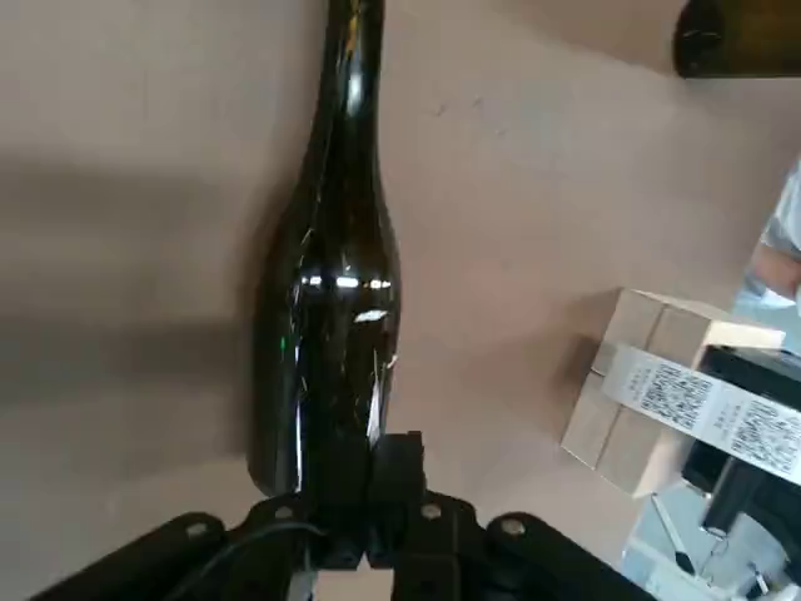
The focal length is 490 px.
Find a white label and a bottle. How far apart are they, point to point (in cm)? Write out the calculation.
White label: at (749, 426), depth ≈ 38.0 cm
Bottle: at (327, 316), depth ≈ 25.0 cm
Gap in the image plane ≈ 32.6 cm
Depth gap = 38.0 − 25.0 = 13.0 cm
Straight-line distance = √(gap in the image plane² + depth gap²) = √(32.6² + 13.0²) = 35.1 cm
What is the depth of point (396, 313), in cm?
27.6
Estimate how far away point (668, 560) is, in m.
2.187
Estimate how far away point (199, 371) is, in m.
0.302
